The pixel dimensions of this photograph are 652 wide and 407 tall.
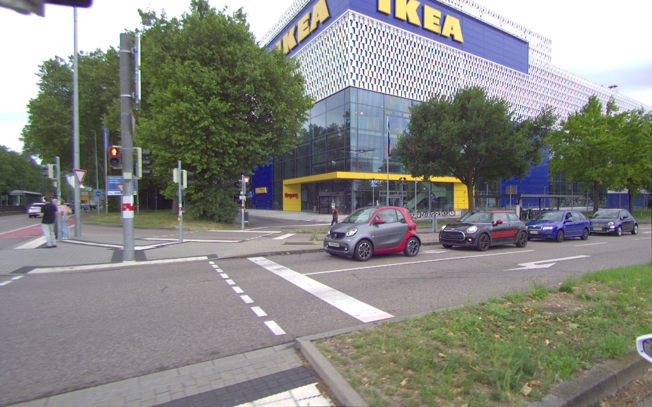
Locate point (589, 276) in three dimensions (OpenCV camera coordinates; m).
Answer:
(4.94, 1.28, 6.33)

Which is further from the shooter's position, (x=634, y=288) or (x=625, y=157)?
(x=625, y=157)

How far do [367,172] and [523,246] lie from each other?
3031 centimetres

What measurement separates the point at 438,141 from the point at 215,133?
15.8 meters

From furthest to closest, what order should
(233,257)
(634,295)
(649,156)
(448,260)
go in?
(649,156) > (233,257) > (448,260) > (634,295)

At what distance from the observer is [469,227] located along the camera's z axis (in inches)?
469

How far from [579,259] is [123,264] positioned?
1244 cm

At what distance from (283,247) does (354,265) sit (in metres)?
3.62

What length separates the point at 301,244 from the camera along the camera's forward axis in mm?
12429

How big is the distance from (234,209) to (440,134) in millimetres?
16749

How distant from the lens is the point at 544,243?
13.9 m

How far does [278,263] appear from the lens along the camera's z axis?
8699 millimetres

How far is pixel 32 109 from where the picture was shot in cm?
3487

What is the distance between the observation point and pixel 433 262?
29.1 feet

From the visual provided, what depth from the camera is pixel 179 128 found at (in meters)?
22.5

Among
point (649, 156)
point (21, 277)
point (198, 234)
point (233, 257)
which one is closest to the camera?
point (21, 277)

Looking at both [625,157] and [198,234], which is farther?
[625,157]

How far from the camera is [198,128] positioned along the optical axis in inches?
880

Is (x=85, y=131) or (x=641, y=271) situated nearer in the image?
(x=641, y=271)

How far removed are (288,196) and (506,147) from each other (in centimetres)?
3804

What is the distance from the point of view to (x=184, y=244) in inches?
530

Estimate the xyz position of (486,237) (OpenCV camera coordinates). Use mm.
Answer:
(5663, 1096, 11982)

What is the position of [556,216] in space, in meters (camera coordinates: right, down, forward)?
(11.23, 0.48, 16.48)
